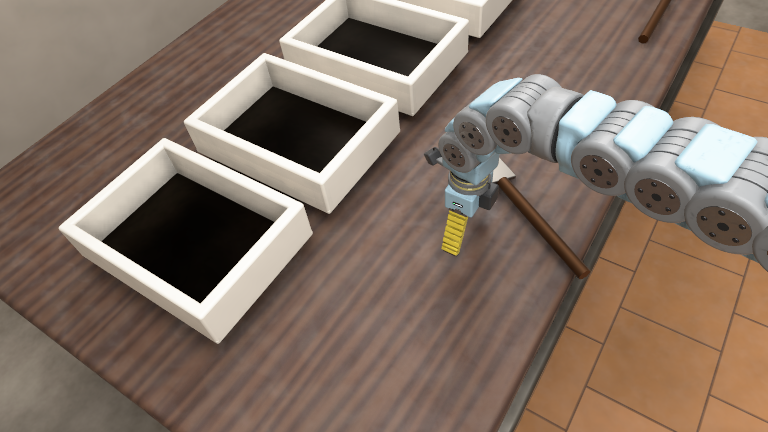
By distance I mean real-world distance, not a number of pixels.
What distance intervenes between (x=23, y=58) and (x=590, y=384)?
7.051 feet

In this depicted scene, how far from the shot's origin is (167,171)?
3.667 feet

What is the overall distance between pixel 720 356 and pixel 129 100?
5.875 ft

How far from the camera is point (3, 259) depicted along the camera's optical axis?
3.598 ft

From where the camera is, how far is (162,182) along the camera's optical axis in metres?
1.118

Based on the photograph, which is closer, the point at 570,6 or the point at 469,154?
the point at 469,154

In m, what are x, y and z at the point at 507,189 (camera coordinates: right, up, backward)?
(0.239, 0.051, -1.070)

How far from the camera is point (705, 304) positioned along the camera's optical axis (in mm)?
1737

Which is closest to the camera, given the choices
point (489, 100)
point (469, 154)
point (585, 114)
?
point (585, 114)

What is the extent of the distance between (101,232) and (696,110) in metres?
2.238

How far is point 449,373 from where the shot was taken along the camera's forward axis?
2.868ft

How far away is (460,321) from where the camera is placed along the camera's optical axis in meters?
0.928

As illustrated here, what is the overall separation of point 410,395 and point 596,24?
106.6 cm

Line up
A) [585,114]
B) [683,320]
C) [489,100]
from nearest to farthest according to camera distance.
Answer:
[585,114] → [489,100] → [683,320]

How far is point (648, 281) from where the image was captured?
1804 mm

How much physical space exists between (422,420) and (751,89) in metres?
2.257

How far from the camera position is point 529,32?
1410 millimetres

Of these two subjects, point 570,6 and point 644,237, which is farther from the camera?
point 644,237

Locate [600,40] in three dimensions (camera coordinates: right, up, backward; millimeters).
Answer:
(534, 433, -1364)

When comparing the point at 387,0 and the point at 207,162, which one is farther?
the point at 387,0

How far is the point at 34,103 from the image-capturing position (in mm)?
2013

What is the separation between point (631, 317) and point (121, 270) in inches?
58.15

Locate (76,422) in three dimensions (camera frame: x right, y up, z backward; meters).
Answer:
(-0.938, -0.630, -1.686)
